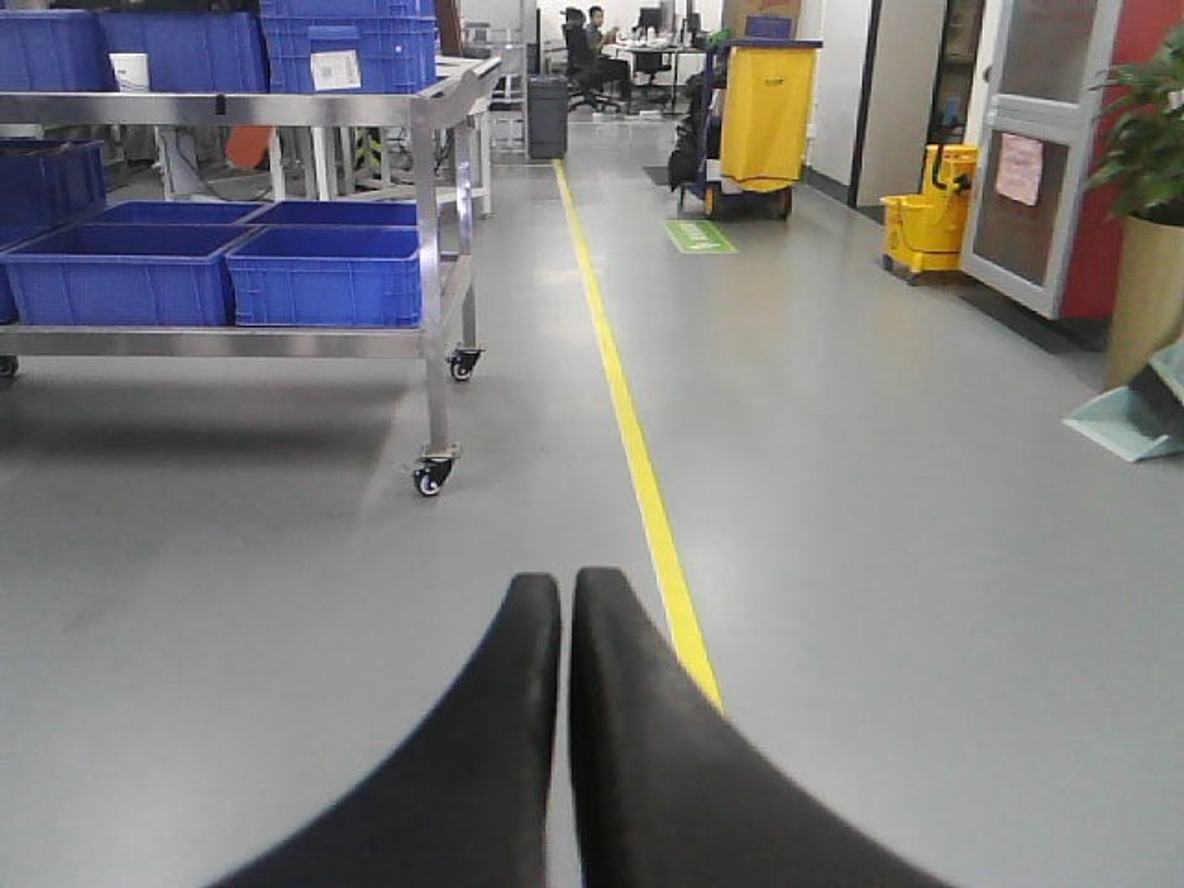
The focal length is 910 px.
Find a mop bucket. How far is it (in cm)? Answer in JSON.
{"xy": [920, 230], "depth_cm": 386.1}
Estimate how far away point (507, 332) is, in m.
3.233
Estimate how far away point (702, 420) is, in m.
2.580
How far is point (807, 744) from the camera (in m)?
1.443
